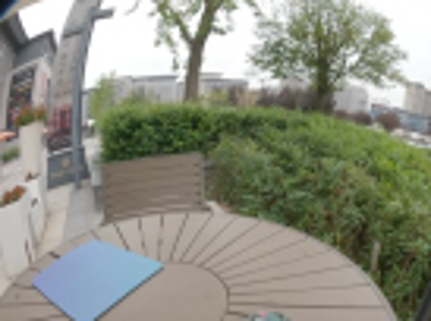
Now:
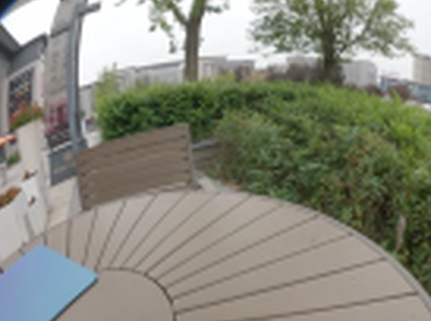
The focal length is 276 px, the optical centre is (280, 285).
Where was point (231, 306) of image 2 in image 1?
[261, 286]
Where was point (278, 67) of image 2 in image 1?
[271, 89]
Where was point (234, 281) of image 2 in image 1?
[261, 273]
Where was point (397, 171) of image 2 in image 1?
[375, 202]
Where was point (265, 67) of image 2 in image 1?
[259, 89]
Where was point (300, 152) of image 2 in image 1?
[288, 180]
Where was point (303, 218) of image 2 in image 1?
[298, 238]
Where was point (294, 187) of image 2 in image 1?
[281, 212]
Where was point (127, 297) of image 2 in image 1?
[191, 278]
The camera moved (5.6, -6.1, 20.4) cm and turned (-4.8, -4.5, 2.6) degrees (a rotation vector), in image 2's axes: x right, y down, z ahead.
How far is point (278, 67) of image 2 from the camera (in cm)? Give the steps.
Match in image 1: (271, 89)
Lens distortion: too large to triangulate
Depth ≈ 468.8 cm
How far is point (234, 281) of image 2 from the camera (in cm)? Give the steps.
Match in image 1: (261, 273)
Lens distortion: small
With the camera's turn undone = (261, 273) rotated by (4.8, 4.5, -2.6) degrees = (282, 250)
Disparity in x = 282 - 234 = 48 px
Pixels from centre = 282 - 280 = 2 px
Depth = (focal length * move right - pixels from centre * move ahead) / disparity = (276 * 5.6 - 2 * 20.4) / 48 = (1545.6 - 40.8) / 48 = 1504.8 / 48 = 31.3 cm
